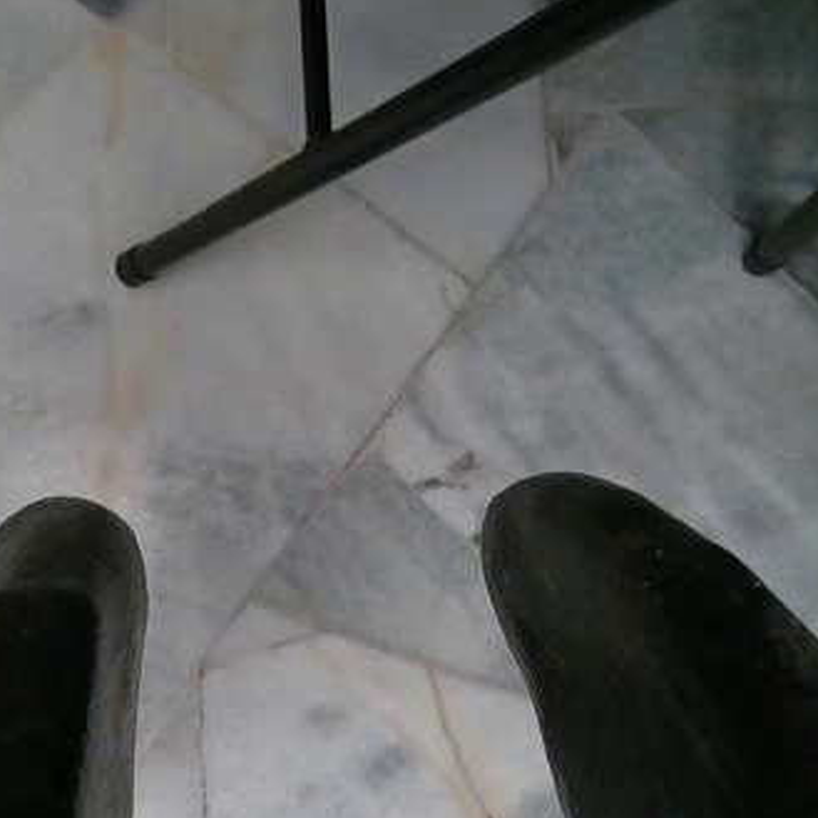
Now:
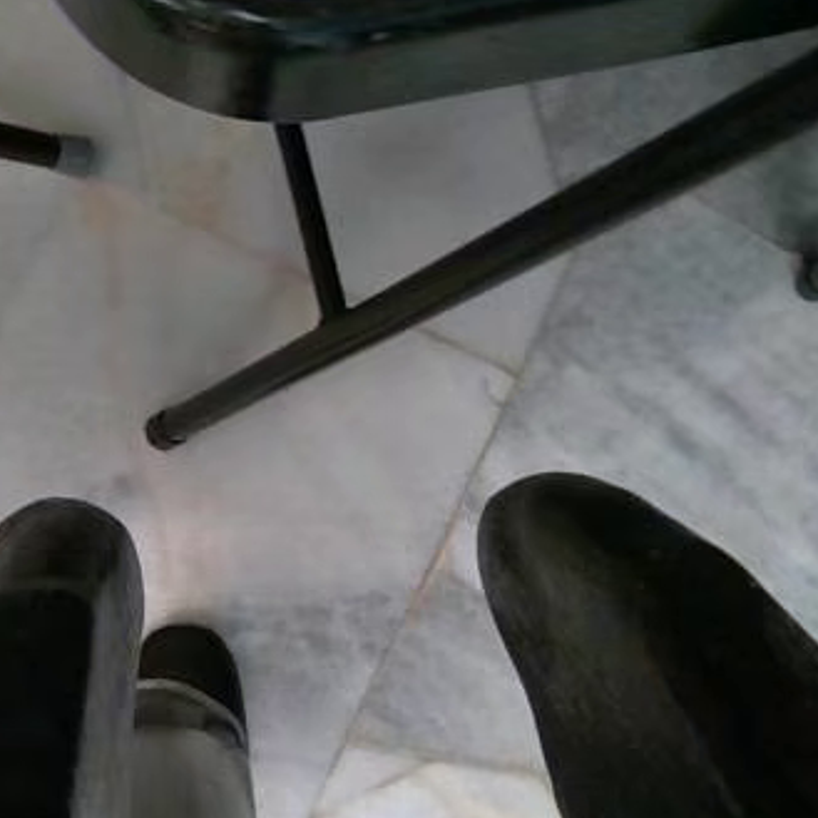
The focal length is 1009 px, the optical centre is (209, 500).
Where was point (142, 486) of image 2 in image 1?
[102, 317]
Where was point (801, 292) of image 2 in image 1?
[746, 265]
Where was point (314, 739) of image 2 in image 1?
[219, 590]
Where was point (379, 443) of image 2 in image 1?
[334, 323]
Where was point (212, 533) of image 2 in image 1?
[161, 375]
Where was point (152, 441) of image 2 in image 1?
[120, 275]
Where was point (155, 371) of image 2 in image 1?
[136, 212]
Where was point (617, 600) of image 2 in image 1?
on the gripper
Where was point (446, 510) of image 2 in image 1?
[385, 400]
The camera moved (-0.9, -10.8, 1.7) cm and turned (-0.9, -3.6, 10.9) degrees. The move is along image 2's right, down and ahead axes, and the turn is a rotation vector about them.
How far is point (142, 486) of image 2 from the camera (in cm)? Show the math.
Match in image 1: (102, 317)
Lens distortion: small
With the camera's turn undone = (102, 317) rotated by (0.9, 3.6, -10.9) degrees = (131, 319)
Shift in y = 319 - 486 = -167 px
Pixels from centre = 319 - 500 = -181 px
Depth = (focal length * move down - pixels from centre * move ahead) / shift = (1009 * (-10.8) - (-181) * 1.7) / (-167) = (-10897.2 - (-307.7)) / (-167) = -10589.5 / (-167) = 63.4 cm
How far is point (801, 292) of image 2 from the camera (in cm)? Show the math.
Match in image 1: (746, 265)
Lens distortion: small
With the camera's turn undone = (746, 265) rotated by (0.9, 3.6, -10.9) degrees = (774, 132)
Shift in y = 132 - 292 = -160 px
Pixels from centre = 132 - 500 = -368 px
Depth = (focal length * move down - pixels from centre * move ahead) / shift = (1009 * (-10.8) - (-368) * 1.7) / (-160) = (-10897.2 - (-625.6)) / (-160) = -10271.6 / (-160) = 64.2 cm
